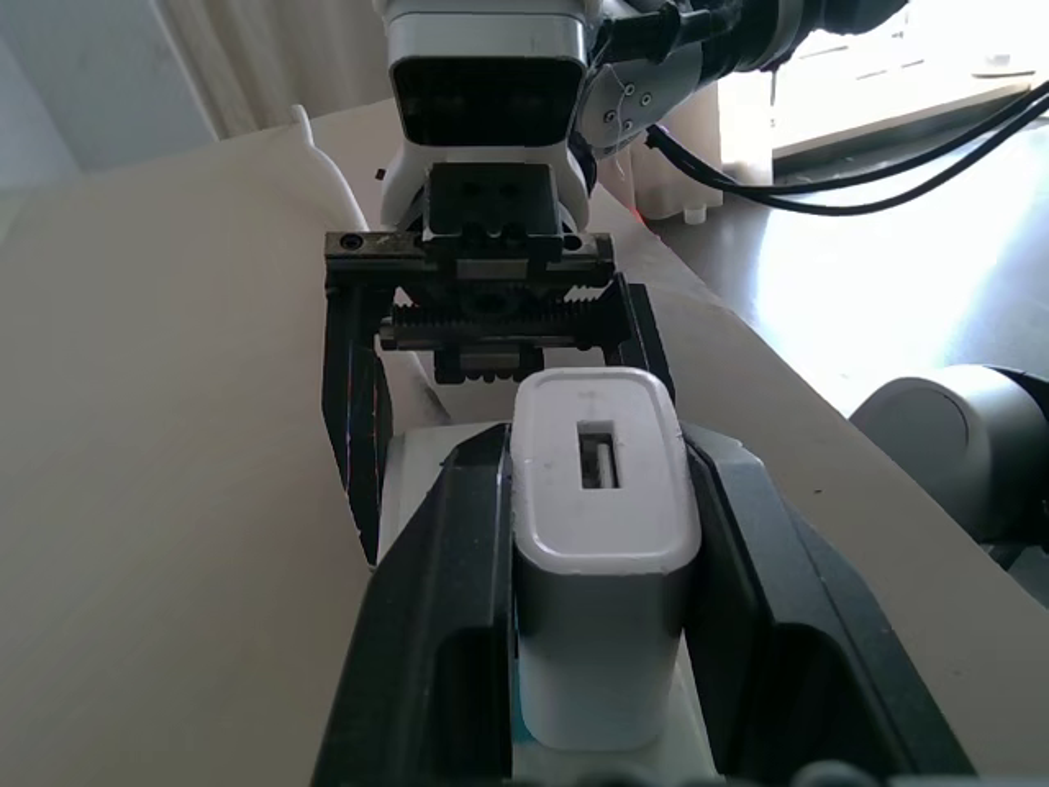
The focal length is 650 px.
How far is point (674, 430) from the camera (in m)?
0.09
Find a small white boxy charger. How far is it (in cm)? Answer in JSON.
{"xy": [594, 559], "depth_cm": 7.0}
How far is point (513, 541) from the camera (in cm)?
7.3
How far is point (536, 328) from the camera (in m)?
0.18
